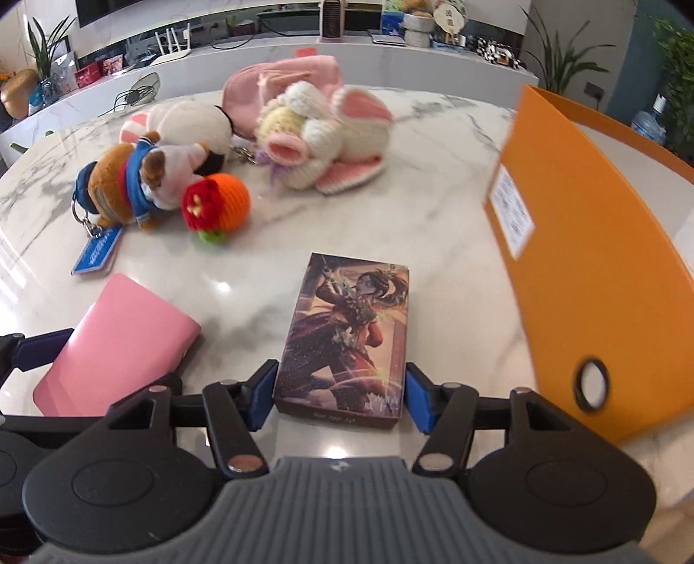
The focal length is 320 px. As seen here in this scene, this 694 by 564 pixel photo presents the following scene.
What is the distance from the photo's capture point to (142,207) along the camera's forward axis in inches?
8.13

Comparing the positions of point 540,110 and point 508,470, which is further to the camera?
point 540,110

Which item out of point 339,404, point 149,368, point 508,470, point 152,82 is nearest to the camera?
point 508,470

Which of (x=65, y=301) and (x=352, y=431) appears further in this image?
(x=65, y=301)

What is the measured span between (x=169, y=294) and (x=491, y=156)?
0.343 metres

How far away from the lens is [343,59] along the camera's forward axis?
45.30 inches

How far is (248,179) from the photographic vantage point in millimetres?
270

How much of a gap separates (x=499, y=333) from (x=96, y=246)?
313 millimetres

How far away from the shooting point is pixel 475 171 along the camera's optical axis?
0.291 meters

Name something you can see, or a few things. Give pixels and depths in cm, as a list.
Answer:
- woman (347, 334): 13.8 cm
- white plush (190, 126): 22.4 cm
- pink pouch (286, 73): 25.2 cm
- orange container (594, 282): 11.7 cm

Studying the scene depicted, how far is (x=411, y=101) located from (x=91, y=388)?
479 mm

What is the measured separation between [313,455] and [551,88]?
192.3 cm

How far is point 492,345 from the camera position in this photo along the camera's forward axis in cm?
17.9

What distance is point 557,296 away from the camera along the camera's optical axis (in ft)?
0.488

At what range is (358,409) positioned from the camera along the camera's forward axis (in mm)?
119

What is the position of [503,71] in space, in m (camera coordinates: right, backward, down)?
(0.755, -1.122, -1.034)

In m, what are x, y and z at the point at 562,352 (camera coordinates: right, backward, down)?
(0.116, -0.141, 0.032)

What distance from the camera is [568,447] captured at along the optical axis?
0.053m
